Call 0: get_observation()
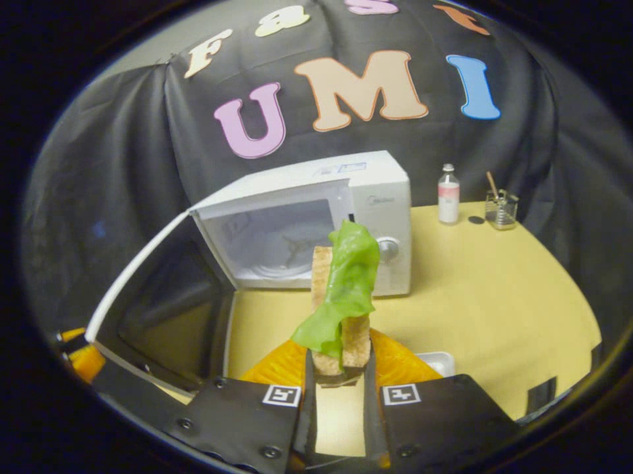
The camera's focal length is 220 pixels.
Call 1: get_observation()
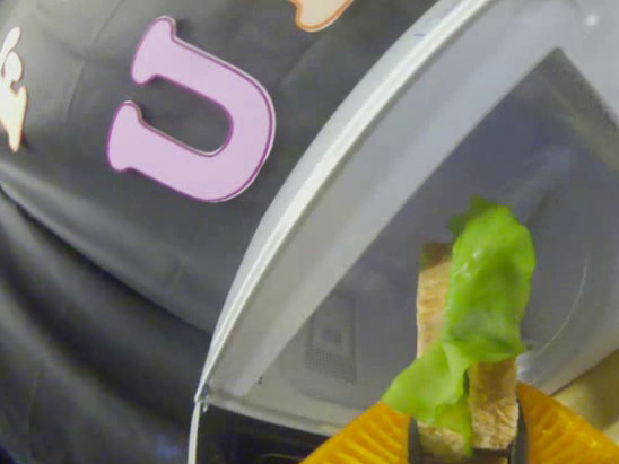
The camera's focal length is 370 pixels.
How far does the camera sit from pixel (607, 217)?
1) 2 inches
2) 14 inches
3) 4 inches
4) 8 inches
4
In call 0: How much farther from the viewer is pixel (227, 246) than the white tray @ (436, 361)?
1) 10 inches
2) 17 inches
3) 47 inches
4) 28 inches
1
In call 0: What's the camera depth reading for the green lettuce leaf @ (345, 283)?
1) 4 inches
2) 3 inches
1
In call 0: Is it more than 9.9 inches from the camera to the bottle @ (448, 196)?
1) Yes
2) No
1
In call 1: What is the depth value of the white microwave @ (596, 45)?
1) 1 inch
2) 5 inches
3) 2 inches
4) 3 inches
4
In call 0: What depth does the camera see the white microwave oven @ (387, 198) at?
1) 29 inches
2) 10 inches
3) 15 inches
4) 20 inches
2
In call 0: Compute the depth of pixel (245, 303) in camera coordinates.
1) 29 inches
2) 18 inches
2
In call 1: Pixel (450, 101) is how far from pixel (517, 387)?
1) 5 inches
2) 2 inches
1
